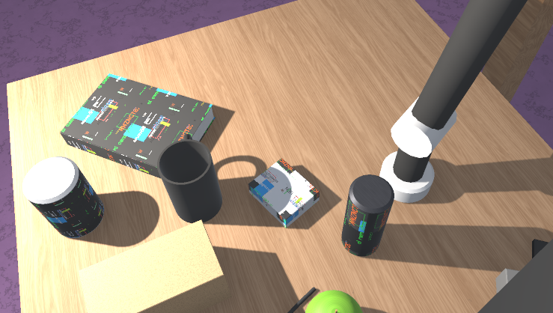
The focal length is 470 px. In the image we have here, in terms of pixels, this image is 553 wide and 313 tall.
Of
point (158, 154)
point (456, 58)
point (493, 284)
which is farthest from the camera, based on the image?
point (158, 154)

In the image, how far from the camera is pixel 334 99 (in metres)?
0.822

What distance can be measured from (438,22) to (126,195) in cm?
191.4

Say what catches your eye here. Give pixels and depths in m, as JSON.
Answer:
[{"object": "can", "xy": [63, 196], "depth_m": 0.607}, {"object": "box", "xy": [283, 192], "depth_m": 0.690}, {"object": "mug", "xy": [186, 168], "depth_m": 0.697}]

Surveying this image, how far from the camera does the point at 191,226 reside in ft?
1.979

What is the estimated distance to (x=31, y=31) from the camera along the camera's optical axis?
2.297m

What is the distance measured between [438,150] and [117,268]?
1.655 feet

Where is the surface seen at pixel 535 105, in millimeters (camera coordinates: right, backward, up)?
(1036, -1911, 206)

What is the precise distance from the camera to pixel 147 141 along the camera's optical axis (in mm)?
744

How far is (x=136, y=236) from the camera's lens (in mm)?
688

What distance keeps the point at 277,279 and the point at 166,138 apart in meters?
0.282

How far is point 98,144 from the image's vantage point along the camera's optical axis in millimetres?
744

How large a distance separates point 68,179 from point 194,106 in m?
0.242

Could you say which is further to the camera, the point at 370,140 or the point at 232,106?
the point at 232,106

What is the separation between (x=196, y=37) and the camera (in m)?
0.930

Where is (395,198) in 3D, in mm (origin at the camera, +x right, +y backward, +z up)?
(174, -699, -62)

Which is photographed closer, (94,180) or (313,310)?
(313,310)

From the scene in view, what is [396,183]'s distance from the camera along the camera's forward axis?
2.239 ft
